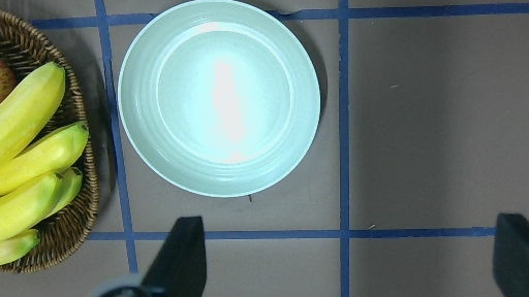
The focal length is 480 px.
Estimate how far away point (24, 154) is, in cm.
44.3
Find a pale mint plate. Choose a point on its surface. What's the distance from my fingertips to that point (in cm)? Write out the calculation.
Where the fingertips would meet: pixel (349, 224), depth ≈ 15.9 cm
Pale mint plate: pixel (220, 97), depth ≈ 48.4 cm
Ahead = object depth - fingertip depth = 48.4 - 15.9 = 32.5 cm
Right of the fingertips ≈ -10.5 cm
Down from the fingertips ≈ -4.9 cm
Total distance = √(ahead² + right² + down²) = √(32.5² + (-10.5)² + (-4.9)²) = 34.5 cm
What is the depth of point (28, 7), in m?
0.473
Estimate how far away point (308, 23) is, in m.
0.469
